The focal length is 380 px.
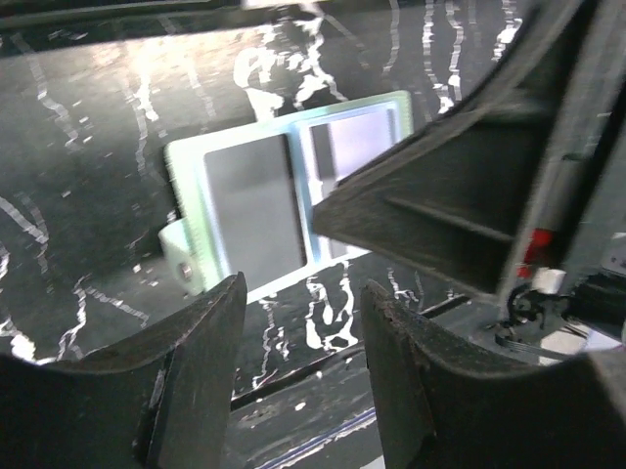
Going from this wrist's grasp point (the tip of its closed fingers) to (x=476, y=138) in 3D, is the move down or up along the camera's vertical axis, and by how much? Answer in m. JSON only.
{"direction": "up", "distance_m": 0.052}

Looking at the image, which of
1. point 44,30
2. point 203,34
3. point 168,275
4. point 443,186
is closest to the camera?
point 443,186

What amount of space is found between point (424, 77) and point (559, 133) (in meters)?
0.173

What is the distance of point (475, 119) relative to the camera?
0.117 meters

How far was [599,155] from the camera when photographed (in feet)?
0.371

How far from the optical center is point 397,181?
142 mm

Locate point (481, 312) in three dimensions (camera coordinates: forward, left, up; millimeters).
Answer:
(352, -162, -69)

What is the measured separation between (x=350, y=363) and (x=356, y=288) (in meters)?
0.066

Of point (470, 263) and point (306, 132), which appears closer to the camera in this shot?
point (470, 263)

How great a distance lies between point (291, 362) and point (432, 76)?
0.223 meters

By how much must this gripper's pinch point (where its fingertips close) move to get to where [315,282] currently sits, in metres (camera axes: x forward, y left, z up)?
(0.117, -0.008, -0.013)

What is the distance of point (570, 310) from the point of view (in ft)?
1.275

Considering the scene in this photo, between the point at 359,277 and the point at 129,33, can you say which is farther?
the point at 359,277

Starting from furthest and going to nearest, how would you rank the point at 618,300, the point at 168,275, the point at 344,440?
the point at 618,300 → the point at 344,440 → the point at 168,275

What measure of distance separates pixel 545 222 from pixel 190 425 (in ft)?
0.405

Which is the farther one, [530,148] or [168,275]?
[168,275]

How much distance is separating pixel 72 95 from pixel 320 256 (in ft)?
0.527

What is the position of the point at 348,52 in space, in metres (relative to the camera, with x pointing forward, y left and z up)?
(0.231, -0.026, 0.112)

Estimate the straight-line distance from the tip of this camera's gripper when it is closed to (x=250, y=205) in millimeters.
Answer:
87

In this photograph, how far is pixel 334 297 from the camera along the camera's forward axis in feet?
0.909

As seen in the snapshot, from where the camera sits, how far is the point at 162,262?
22.0 centimetres

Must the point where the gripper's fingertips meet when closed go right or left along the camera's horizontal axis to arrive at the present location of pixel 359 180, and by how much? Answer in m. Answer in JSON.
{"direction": "right", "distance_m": 0.022}

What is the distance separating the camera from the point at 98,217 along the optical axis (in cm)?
20.0

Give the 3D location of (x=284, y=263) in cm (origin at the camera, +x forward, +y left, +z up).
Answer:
(24.2, 1.4, -1.6)

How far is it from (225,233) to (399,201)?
112 mm

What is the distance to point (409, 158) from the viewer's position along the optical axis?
0.440 feet

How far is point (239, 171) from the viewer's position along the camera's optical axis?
0.707 feet
